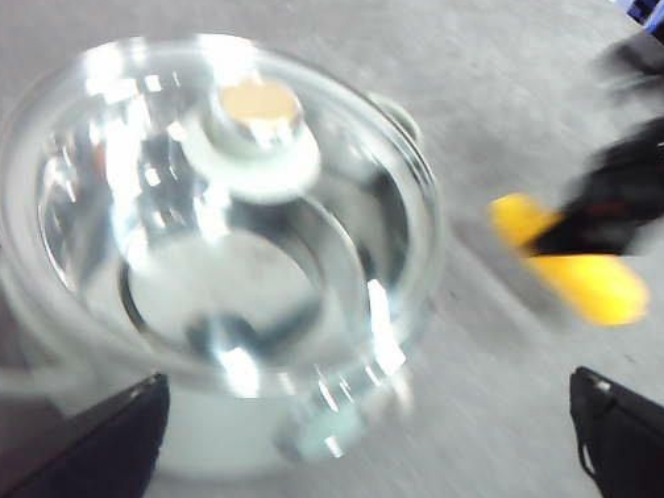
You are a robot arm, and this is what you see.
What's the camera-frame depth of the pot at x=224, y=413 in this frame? Approx. 28.6cm.
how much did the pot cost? can't tell from the photo
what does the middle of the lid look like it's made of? it looks like clear glass.
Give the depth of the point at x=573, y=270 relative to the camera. Approx. 42.8cm.
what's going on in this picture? a pot with a shiny see-through lid sits on a grey surface, with a blurry yellow object and some dark gripper parts off to the right.
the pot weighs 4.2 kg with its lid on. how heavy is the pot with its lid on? 4.2 kg
